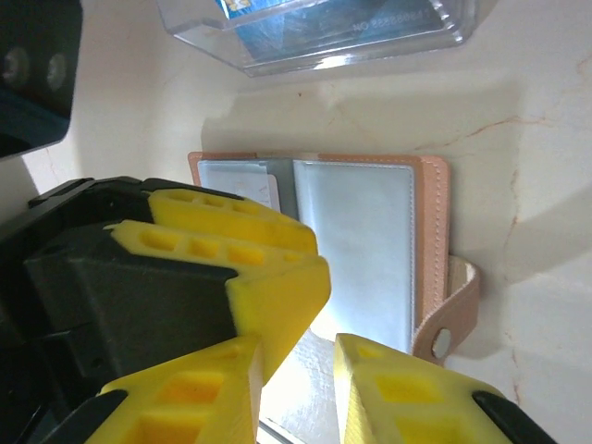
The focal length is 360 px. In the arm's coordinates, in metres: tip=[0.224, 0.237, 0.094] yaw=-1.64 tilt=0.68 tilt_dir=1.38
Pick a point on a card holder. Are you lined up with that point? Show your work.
Card holder: at (351, 240)
Going straight down, the gripper lands at: (413, 250)
Error right in the picture ~ -0.027 m
Error up in the picture ~ -0.002 m
Picture right, in the arm's axes = (cos(yaw), sin(yaw)) = (cos(-1.64), sin(-1.64)) = (-0.069, -0.998)
Picture up, in the arm's axes = (-sin(yaw), cos(yaw)) = (0.998, -0.069)
Move = error right * picture right + error up * picture up = -0.027 * (-0.069, -0.998) + (-0.002) * (0.998, -0.069) = (0.000, 0.027) m
Target = tip + move = (0.224, 0.237) + (0.000, 0.027) = (0.224, 0.264) m
Distance to move = sqrt(0.000**2 + 0.027**2) = 0.027 m
Lined up (within 0.02 m)? 0.027 >= 0.02, so no
